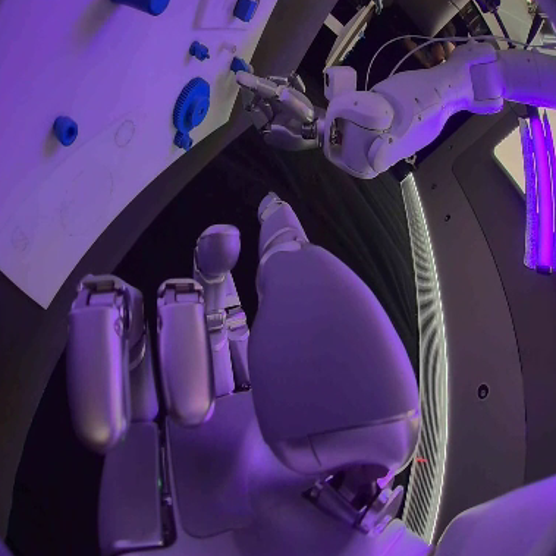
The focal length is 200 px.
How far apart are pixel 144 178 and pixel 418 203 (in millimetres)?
2812

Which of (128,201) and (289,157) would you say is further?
(289,157)

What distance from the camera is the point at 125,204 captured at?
0.190 metres

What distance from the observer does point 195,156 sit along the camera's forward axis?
1.077 ft

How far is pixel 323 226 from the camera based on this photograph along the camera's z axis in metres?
0.947

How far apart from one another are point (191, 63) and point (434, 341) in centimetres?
176.1

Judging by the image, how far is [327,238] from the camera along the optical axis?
0.937 m

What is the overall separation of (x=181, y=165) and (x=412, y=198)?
2.845m

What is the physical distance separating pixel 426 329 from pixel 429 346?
0.418 ft

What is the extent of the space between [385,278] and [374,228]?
1.096 feet

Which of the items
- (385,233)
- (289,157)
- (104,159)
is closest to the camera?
(104,159)

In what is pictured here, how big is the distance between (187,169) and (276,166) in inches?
25.09

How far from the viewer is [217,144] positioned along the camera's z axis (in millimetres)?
397

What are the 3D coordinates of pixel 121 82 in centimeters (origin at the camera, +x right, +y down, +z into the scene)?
(-11.6, -11.8, 9.0)

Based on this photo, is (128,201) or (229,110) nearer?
(128,201)

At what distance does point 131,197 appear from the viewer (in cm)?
19.5

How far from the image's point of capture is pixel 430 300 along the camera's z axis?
139.5 centimetres

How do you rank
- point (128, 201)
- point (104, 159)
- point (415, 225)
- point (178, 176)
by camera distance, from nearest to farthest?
1. point (104, 159)
2. point (128, 201)
3. point (178, 176)
4. point (415, 225)

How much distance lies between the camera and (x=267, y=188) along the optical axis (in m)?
0.788

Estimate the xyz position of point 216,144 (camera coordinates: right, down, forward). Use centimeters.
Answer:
(-13.5, -24.0, 39.0)

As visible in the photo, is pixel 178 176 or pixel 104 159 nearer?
pixel 104 159

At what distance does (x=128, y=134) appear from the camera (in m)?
0.133

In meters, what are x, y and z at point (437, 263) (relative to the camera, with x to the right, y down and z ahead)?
(1.497, -0.103, 1.510)
